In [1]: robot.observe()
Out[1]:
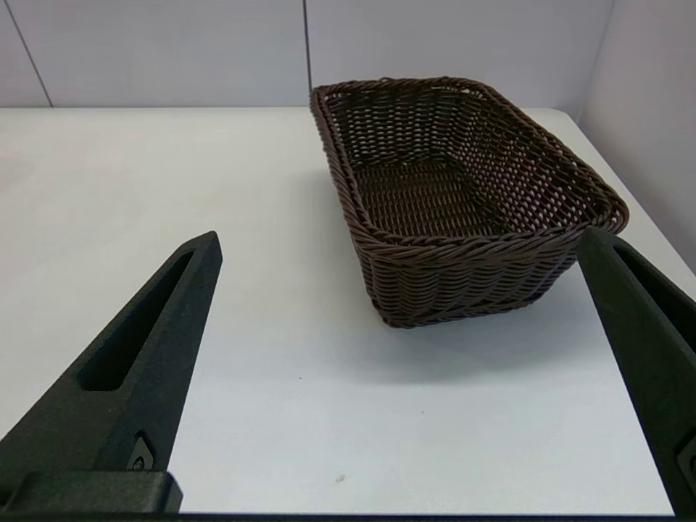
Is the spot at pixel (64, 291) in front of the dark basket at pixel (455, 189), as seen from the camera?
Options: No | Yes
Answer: Yes
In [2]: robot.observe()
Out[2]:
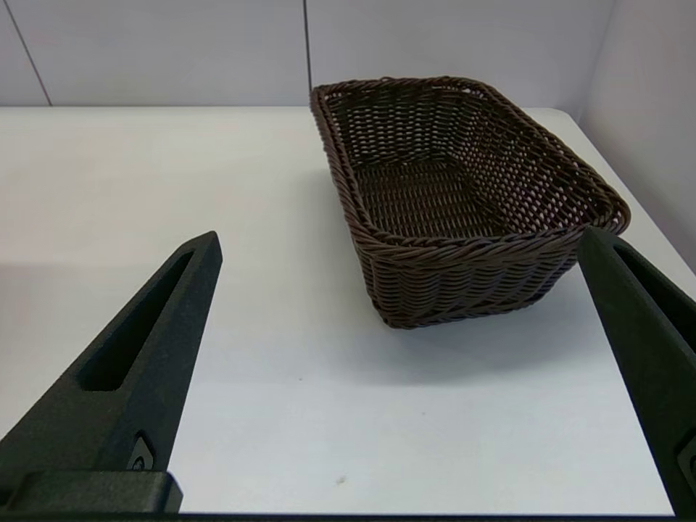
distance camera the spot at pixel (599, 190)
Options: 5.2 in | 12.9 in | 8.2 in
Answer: 12.9 in
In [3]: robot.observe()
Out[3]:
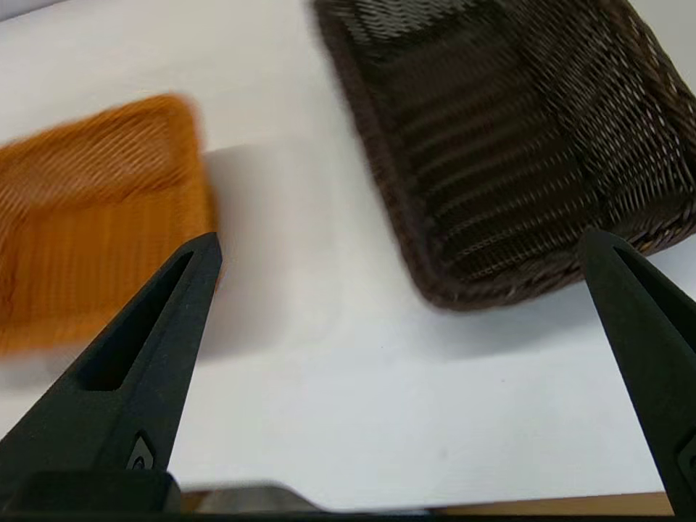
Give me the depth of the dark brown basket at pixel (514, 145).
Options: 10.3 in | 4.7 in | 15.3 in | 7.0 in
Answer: 15.3 in
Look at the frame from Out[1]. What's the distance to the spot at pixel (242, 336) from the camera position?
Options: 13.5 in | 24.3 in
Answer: 13.5 in
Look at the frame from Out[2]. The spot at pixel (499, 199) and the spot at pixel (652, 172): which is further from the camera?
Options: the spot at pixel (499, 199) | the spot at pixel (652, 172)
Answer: the spot at pixel (652, 172)
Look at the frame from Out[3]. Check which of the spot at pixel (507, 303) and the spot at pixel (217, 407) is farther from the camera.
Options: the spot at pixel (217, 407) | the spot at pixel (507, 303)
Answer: the spot at pixel (217, 407)
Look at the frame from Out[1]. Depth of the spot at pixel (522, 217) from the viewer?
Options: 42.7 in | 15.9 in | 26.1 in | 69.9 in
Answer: 15.9 in
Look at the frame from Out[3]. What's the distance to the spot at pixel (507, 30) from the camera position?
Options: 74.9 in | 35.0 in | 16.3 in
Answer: 16.3 in
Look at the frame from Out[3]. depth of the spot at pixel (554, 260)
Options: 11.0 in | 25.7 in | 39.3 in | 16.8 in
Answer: 11.0 in
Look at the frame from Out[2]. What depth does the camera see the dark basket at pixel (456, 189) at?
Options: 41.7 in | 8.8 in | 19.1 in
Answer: 19.1 in
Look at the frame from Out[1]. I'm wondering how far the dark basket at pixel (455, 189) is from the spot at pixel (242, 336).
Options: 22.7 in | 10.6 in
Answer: 10.6 in
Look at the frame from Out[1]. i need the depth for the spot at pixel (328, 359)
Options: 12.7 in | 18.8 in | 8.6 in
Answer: 12.7 in
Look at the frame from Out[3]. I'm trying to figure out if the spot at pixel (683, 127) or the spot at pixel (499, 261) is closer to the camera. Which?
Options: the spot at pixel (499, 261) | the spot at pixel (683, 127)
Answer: the spot at pixel (683, 127)
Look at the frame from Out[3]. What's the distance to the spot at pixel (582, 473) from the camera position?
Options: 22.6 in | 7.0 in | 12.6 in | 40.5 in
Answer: 12.6 in
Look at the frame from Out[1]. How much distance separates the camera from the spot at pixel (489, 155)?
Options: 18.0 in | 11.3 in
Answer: 18.0 in
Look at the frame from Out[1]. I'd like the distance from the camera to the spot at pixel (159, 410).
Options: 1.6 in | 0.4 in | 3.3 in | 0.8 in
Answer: 3.3 in
